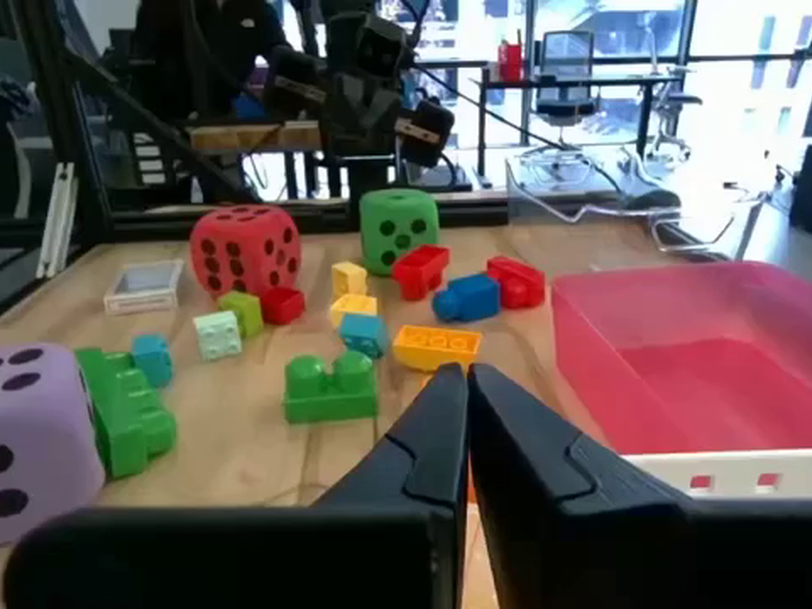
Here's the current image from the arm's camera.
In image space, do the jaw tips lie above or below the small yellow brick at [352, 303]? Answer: Below
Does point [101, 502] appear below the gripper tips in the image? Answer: Yes
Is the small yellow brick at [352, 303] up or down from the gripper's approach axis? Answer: Down
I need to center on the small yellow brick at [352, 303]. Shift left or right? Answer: Left
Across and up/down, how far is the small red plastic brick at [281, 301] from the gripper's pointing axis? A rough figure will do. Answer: 14 centimeters to the left / 12 centimeters down
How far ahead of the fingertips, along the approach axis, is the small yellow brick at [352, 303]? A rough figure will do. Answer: Around 36 centimeters
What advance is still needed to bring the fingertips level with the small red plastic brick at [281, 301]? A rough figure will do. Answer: Around 37 centimeters
